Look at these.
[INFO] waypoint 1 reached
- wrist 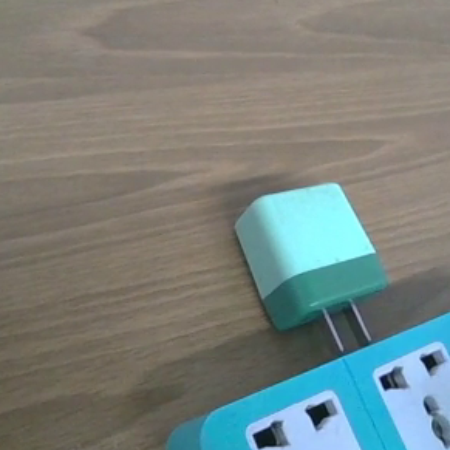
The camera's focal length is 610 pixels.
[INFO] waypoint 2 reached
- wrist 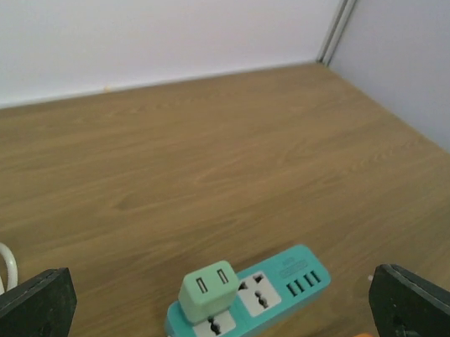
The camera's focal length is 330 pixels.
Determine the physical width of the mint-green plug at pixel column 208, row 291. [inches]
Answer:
approximately 1.9 inches
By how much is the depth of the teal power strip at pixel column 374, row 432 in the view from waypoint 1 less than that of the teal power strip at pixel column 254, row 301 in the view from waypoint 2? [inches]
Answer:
4.0 inches
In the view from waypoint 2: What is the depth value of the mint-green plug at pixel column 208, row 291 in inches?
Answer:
approximately 9.5 inches
